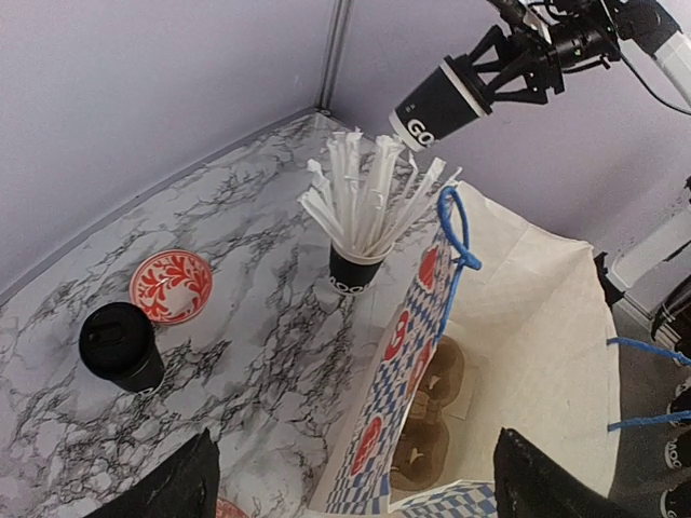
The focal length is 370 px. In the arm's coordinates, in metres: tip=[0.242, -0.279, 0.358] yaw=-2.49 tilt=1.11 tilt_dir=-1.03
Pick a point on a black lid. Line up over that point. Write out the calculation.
Black lid: at (116, 337)
Where the gripper would land: (294, 496)
Error right in the picture ≈ -0.200 m
Error up in the picture ≈ 0.125 m
Picture right, in the arm's axes = (cos(yaw), sin(yaw)) = (cos(-2.49), sin(-2.49)) = (-0.795, -0.606)
Picture up, in the arm's axes = (-sin(yaw), cos(yaw)) = (0.606, -0.795)
Move = error right * picture right + error up * picture up = -0.200 * (-0.795, -0.606) + 0.125 * (0.606, -0.795) = (0.235, 0.022) m
Target = tip + move = (0.242, -0.279) + (0.235, 0.022) = (0.477, -0.257) m
Length of the move = sqrt(0.235^2 + 0.022^2) = 0.236 m
Already lined up (within 0.02 m)? 0.236 >= 0.02, so no
